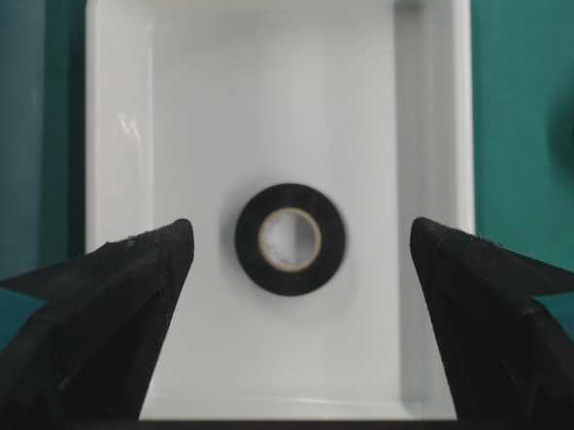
Let me know the depth of the point at (176, 149). Use cm. -> 39.0 centimetres
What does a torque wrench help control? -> How tightly a bolt is fastened.
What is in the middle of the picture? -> It is a roll of black tape.
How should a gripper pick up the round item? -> Grip it gently by its outer sides.
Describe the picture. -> A roll of black tape lies in a white tray on a green surface, with two dark gripper fingers reaching in from the sides.
how far apart the point at (57, 32) and the tape located at (290, 238)
Use cm. -> 20.4 centimetres
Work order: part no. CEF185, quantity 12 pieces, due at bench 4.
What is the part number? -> The part number is CEF185.
How far does the tape located at (290, 238) lie from the point of view of this shot, in cm? -> 37.5 centimetres
